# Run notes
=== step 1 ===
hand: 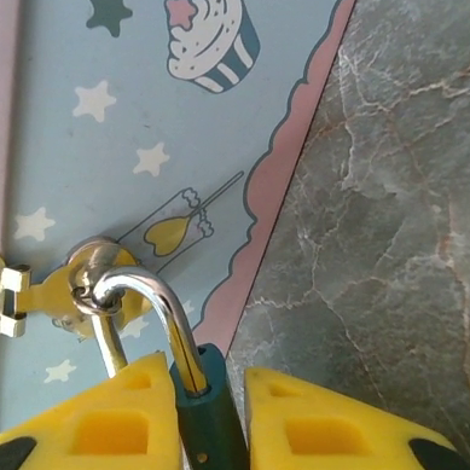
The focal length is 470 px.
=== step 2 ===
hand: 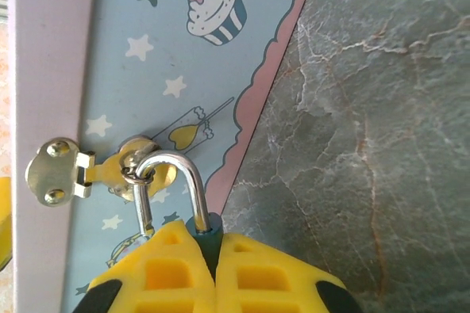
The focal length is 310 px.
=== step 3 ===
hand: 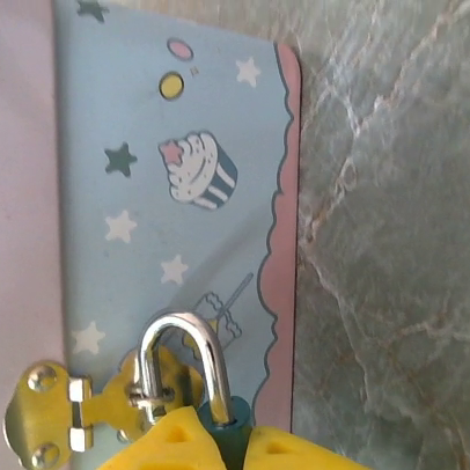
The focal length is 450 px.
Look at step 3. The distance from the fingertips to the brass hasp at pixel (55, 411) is 4 cm.
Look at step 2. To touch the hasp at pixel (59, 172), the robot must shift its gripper 5 cm to the left, 2 cm up and 1 cm forward.
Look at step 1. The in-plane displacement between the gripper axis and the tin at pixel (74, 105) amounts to 3 cm to the left and 5 cm up.
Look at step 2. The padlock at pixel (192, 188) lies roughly 2 cm from the fingertips.
